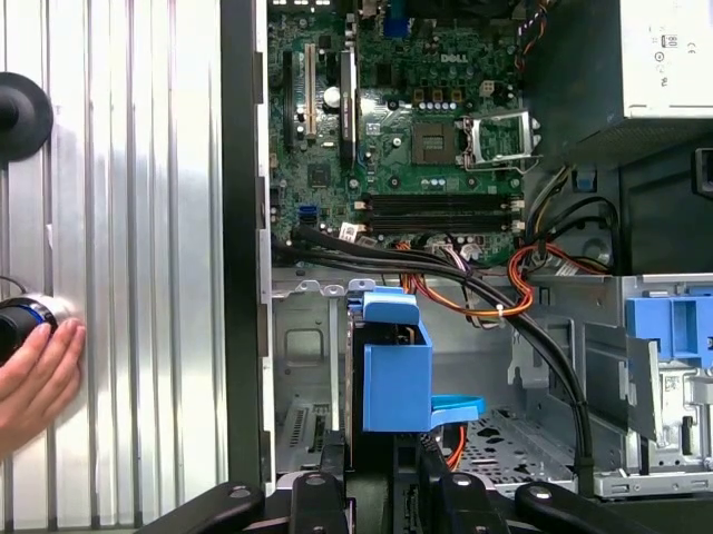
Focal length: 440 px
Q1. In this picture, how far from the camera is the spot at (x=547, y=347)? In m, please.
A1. 0.329 metres

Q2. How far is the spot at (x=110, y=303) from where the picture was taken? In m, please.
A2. 0.421 metres

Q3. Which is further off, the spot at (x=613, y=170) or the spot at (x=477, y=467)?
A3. the spot at (x=613, y=170)

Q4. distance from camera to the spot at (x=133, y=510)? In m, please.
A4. 0.422 metres

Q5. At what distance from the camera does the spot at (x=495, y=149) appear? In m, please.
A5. 0.426 metres

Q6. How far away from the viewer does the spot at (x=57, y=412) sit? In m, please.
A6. 0.397 metres

